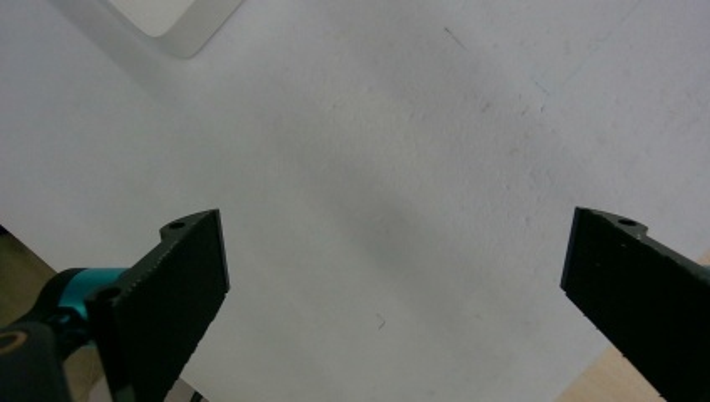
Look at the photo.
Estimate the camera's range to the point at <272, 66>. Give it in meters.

The point at <272, 66> sits about 0.189 m away.

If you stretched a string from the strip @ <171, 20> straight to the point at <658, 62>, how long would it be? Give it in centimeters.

Just about 24.1 cm.

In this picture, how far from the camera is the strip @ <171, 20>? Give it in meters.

Maybe 0.160 m.

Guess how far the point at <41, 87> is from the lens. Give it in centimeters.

Roughly 19.0 cm from the viewpoint.

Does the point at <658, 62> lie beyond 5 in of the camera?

Yes

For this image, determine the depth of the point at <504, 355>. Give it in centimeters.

It's roughly 19.8 cm from the lens.

